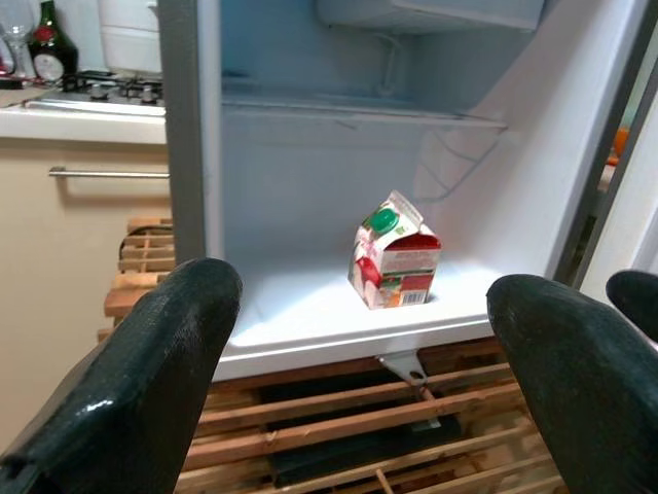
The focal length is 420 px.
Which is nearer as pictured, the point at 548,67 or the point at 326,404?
the point at 326,404

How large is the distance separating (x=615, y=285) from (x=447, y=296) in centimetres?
31.2

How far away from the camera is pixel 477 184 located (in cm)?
54.9

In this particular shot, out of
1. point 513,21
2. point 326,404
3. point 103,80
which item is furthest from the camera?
point 103,80

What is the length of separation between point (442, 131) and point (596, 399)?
1.785 ft

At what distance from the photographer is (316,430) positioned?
1.125ft

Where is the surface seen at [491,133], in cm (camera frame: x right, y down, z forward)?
(20.3, -14.2, 51.4)

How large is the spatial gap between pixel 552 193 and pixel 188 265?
45.1cm

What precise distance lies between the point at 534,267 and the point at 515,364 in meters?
0.43

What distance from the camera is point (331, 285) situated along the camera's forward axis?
0.48m

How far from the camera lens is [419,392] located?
407 millimetres

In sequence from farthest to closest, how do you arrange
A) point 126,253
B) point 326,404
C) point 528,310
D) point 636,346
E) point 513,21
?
1. point 126,253
2. point 513,21
3. point 326,404
4. point 528,310
5. point 636,346

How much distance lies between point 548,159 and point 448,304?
193 mm

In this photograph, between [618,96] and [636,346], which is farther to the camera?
[618,96]

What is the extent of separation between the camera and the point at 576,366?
71 mm

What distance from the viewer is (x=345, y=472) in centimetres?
49.9

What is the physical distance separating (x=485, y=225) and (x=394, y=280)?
7.35 inches

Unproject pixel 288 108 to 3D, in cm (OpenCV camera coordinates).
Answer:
(-4.1, -13.8, 41.3)

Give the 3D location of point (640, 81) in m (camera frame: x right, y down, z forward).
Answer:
(0.291, -0.155, 0.383)

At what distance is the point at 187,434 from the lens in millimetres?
75

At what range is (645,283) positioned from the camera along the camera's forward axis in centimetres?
15.7

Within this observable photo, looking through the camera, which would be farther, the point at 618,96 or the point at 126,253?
the point at 126,253

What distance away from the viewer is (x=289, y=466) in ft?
1.57
